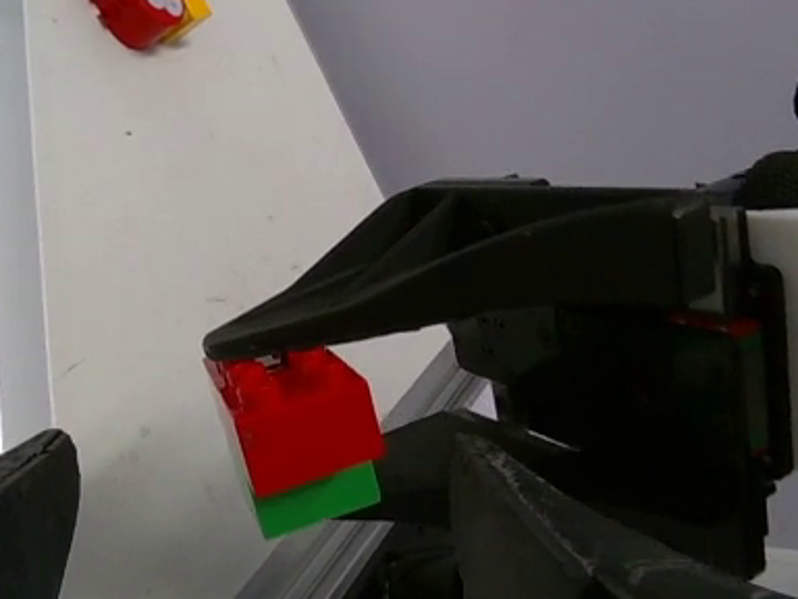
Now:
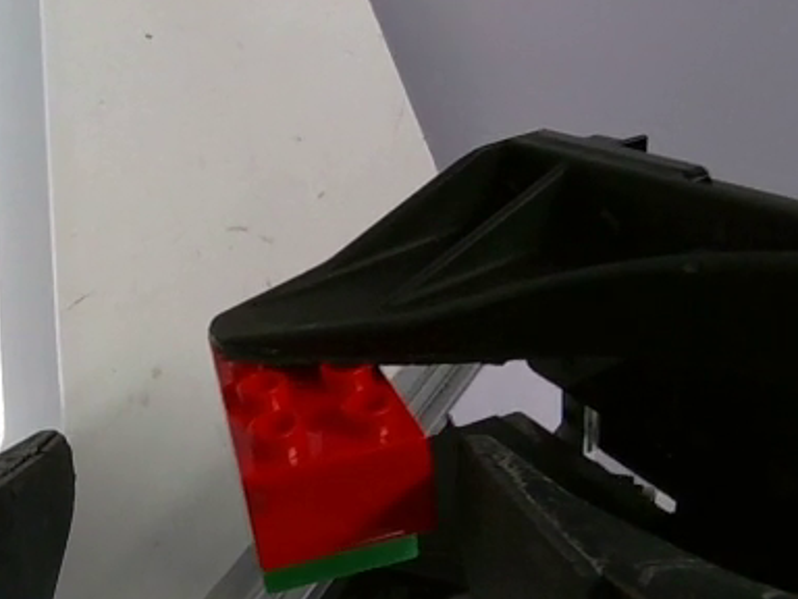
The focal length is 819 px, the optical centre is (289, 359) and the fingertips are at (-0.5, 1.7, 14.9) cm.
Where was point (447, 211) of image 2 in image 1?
[377, 240]
